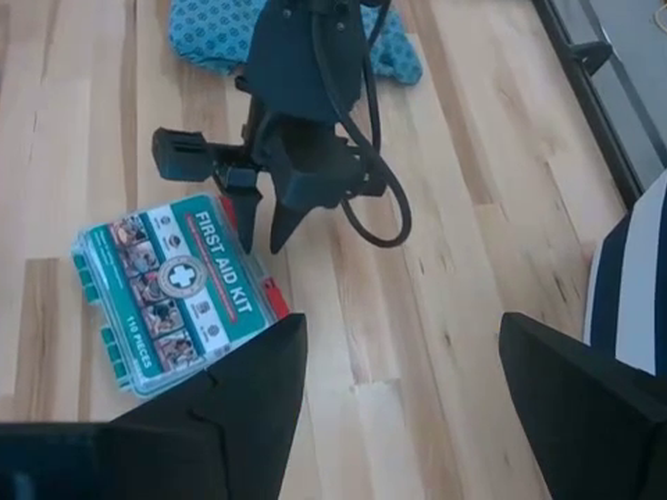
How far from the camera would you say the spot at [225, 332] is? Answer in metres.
0.356

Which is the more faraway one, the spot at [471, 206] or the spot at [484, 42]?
spot at [484, 42]

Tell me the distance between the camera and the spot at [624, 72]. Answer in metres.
2.072

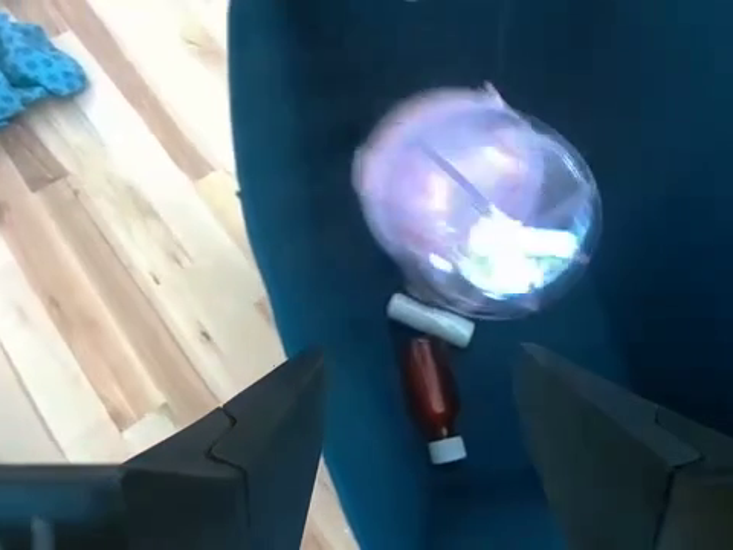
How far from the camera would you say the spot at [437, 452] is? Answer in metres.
0.398

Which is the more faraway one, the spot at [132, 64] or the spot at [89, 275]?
spot at [132, 64]

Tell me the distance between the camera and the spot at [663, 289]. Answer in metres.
0.380

